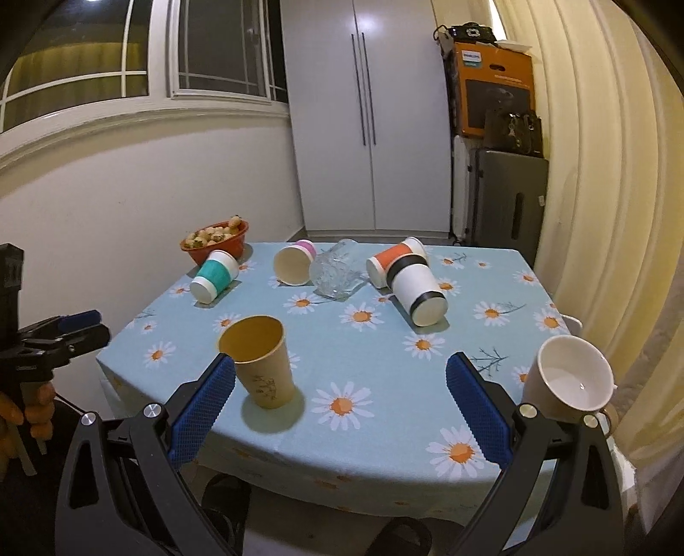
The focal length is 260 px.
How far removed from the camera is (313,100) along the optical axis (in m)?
1.390

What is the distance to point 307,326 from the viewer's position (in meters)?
0.383

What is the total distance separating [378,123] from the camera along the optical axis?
1.388 meters

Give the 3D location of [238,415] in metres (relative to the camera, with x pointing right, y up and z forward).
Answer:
(-0.112, -0.148, 0.253)

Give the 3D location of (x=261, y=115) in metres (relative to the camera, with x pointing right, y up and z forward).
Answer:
(-0.439, 0.956, 1.220)

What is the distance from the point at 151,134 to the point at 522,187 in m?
1.490

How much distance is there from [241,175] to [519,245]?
1.405 m

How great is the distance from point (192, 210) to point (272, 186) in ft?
2.158

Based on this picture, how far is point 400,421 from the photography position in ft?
0.767

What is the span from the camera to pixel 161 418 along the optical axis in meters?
0.061

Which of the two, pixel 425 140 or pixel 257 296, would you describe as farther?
pixel 425 140

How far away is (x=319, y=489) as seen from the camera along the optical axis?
253mm

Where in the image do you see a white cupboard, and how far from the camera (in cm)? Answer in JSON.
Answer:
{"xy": [368, 116], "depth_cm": 137.8}

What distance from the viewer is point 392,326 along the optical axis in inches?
14.32

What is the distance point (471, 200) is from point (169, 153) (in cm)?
139.2

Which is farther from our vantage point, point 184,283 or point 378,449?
point 184,283

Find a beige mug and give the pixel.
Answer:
(569, 379)

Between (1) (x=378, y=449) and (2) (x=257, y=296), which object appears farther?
(2) (x=257, y=296)

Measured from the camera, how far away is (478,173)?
103.7 cm

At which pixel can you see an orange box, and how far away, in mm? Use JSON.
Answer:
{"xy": [496, 92], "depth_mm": 870}
